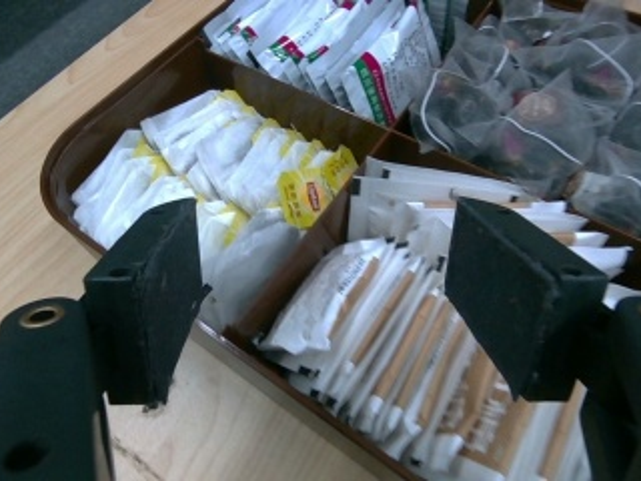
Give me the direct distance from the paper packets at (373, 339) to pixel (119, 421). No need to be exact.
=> 125 mm
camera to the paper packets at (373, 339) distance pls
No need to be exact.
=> 159 mm
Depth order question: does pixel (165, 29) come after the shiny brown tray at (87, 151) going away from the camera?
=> yep
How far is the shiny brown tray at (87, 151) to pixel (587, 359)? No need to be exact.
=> 219 mm
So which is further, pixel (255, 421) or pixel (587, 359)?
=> pixel (255, 421)
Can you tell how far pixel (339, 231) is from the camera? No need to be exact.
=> 205 mm
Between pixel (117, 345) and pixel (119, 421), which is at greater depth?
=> pixel (119, 421)
